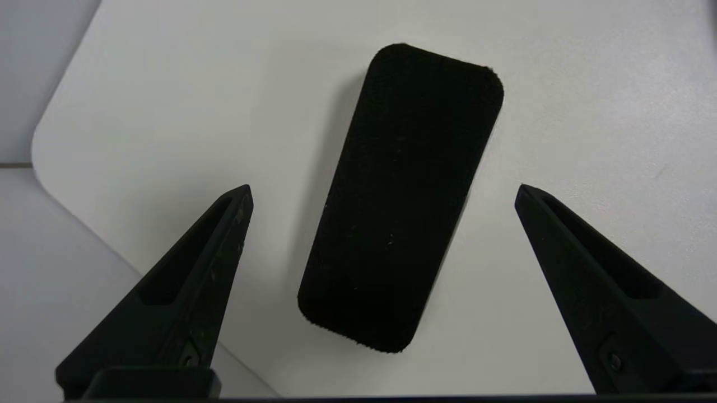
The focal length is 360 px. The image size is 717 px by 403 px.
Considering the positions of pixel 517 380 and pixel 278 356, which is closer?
pixel 517 380

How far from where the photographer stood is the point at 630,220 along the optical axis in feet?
0.54

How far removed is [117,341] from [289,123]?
144 mm

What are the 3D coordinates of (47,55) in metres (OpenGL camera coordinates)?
(-0.187, 0.087, -0.218)

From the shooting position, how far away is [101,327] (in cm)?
6.8

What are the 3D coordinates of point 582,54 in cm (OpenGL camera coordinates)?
(10.2, 6.5, -15.9)

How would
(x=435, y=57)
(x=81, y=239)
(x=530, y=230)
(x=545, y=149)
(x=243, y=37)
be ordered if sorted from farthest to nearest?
(x=81, y=239), (x=243, y=37), (x=545, y=149), (x=435, y=57), (x=530, y=230)

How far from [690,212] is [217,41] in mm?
244

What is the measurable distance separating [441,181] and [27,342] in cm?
30.8

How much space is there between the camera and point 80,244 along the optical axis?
23.2 cm

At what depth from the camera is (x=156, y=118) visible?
21.0cm

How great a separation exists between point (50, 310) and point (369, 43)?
0.28 m

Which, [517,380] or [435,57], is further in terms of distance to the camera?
[517,380]

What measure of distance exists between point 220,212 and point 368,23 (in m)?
0.12

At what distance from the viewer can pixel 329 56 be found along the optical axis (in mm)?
184

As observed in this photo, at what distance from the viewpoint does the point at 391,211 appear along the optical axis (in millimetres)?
154

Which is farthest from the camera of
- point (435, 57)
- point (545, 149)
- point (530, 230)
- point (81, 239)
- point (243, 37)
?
point (81, 239)

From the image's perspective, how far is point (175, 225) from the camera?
0.707 feet

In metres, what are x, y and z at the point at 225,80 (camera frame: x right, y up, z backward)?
(-0.071, 0.065, -0.198)

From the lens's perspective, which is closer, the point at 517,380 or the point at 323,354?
the point at 517,380

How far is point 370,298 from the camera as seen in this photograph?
0.523 ft

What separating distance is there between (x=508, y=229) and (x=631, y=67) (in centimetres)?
8.8

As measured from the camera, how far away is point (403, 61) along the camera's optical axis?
0.14m
